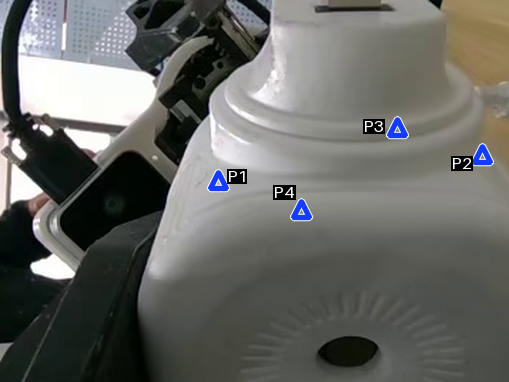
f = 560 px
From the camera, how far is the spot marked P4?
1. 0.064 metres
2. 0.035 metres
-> 1
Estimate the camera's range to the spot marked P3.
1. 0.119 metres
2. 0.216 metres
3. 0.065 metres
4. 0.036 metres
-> 3
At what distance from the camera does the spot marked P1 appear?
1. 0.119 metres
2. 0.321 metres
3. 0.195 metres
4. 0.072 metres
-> 4
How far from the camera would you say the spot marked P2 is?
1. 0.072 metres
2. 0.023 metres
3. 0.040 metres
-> 1
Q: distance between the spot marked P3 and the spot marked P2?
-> 0.015 metres
